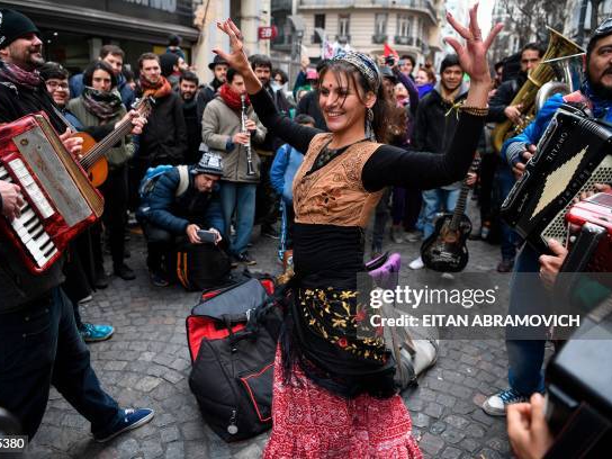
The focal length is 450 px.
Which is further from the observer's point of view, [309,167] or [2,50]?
[2,50]

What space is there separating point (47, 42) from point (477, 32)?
12778mm

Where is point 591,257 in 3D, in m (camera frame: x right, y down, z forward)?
(0.99, 0.10, 1.60)

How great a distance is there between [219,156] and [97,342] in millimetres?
2192

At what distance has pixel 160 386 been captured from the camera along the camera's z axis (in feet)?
10.2

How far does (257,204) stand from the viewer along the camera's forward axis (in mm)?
6106

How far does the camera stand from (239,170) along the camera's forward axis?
16.5ft

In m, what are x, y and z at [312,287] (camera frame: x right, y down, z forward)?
(0.03, 0.25, 1.92)

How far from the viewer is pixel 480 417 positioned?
294 cm

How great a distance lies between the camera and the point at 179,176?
443 cm

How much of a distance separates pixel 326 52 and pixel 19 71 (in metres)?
11.5

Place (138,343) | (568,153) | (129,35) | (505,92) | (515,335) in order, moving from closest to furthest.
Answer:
1. (568,153)
2. (515,335)
3. (138,343)
4. (505,92)
5. (129,35)

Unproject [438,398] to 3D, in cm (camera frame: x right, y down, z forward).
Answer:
(90, 116, 311)

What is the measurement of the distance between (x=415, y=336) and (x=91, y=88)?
151 inches

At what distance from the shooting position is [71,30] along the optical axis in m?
11.1

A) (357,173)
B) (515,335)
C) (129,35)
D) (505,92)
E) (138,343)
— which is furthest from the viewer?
(129,35)

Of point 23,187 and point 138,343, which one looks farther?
point 138,343

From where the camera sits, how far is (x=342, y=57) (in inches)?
75.4

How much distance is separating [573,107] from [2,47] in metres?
3.29

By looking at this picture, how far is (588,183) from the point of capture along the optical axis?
6.61 ft

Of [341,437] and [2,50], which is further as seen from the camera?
[2,50]

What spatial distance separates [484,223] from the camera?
6.53 metres

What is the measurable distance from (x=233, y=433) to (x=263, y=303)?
2.85ft
